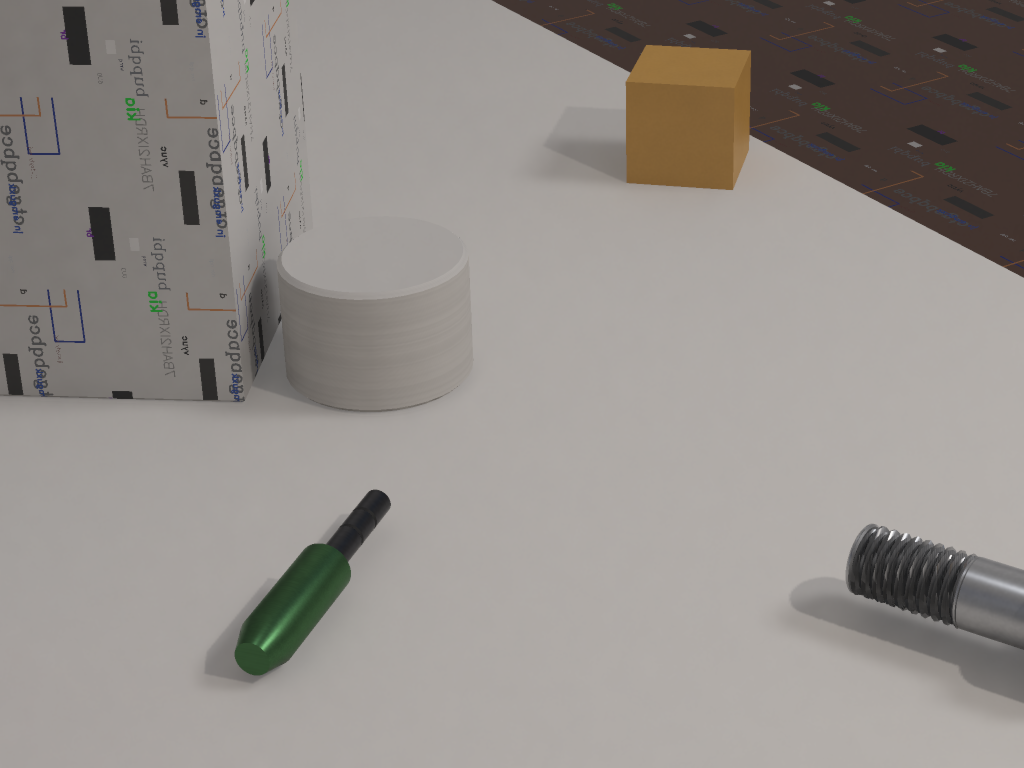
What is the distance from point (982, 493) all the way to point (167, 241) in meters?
0.20

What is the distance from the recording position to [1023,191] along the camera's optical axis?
2.29 m

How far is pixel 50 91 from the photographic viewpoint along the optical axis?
537mm

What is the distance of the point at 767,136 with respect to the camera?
8.014 feet

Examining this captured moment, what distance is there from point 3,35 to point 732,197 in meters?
0.24

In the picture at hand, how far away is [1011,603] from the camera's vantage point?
0.45 metres

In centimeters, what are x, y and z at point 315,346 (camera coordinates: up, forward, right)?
(0.9, 56.0, -4.9)

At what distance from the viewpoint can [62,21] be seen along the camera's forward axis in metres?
0.53

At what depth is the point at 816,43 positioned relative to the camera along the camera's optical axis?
8.851 feet

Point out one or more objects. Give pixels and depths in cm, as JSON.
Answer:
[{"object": "plug", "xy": [305, 591], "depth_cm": 47.4}, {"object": "bolt", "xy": [938, 583], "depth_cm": 46.2}]

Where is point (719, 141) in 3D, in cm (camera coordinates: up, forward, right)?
(7.3, 67.6, 6.2)

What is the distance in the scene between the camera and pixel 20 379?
0.58m

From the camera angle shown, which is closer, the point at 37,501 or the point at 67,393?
the point at 37,501

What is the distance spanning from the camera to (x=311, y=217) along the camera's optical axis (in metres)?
0.65

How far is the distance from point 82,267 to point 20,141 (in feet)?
0.12

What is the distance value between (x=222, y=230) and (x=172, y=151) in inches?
0.90

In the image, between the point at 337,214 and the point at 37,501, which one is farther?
the point at 337,214

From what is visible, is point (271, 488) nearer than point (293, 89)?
Yes
